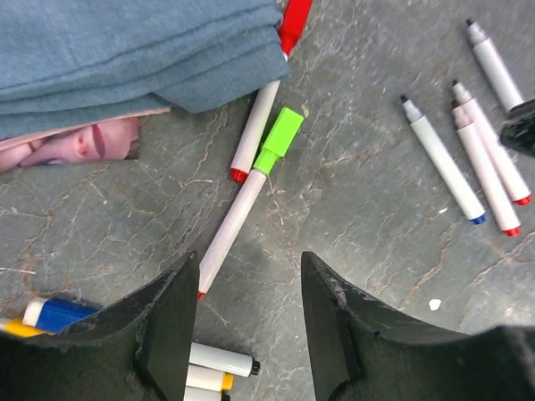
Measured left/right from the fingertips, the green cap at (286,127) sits 0.7 inches to the right.
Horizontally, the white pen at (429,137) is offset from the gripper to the right.
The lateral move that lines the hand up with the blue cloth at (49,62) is 3.0 inches to the left.
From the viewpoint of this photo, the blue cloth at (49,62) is 5.3 inches away.
